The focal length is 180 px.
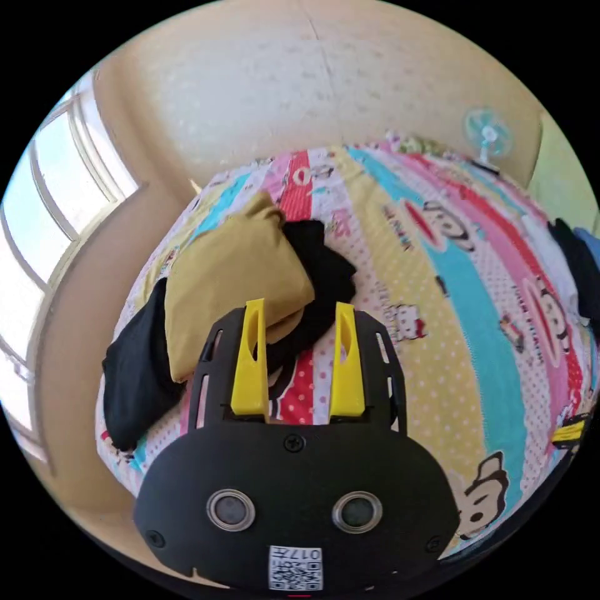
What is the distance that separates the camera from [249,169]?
880mm

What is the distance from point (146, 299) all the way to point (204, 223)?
0.376m

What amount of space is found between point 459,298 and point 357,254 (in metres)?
0.209

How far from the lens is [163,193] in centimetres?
99.9

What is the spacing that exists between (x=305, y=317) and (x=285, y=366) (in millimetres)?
79

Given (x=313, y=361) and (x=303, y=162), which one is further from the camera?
(x=303, y=162)

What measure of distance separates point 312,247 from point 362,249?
11.7 cm

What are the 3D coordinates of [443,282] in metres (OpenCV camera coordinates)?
(0.254, -0.044, 0.259)

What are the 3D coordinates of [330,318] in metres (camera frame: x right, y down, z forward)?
(0.040, 0.018, 0.263)

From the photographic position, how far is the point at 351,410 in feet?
0.203

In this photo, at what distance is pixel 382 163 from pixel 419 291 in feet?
2.436

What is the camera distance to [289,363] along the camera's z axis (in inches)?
9.92

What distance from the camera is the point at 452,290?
24.7 centimetres

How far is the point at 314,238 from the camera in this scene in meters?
0.288

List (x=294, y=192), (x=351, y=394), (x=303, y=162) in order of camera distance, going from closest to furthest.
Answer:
(x=351, y=394), (x=294, y=192), (x=303, y=162)

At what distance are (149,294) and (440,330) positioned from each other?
2.353ft

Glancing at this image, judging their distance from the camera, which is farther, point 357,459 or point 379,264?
point 379,264

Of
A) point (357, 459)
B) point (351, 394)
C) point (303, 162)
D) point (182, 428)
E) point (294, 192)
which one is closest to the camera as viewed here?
point (357, 459)

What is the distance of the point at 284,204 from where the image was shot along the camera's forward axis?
0.510 meters

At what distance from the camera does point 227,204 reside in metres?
0.653

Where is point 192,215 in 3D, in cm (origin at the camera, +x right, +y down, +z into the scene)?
(-52.3, -42.8, 67.6)

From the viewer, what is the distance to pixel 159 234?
1.020m

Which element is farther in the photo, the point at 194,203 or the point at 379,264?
the point at 194,203
